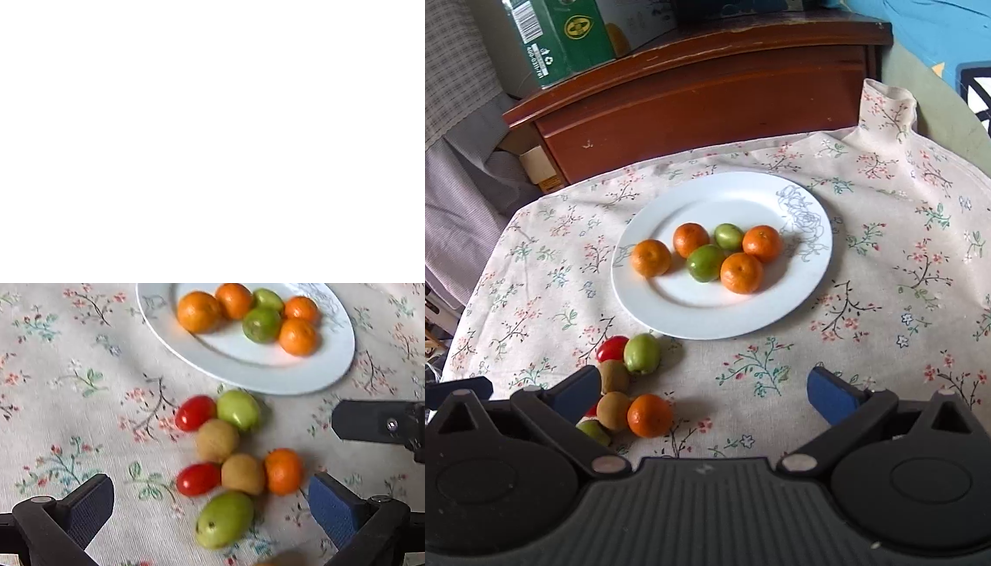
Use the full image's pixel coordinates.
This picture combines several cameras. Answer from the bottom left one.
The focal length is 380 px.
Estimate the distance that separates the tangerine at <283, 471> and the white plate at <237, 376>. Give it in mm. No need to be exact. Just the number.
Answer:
83
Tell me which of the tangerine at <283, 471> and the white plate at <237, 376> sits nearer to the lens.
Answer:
tangerine
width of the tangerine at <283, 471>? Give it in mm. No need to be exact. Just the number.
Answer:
24
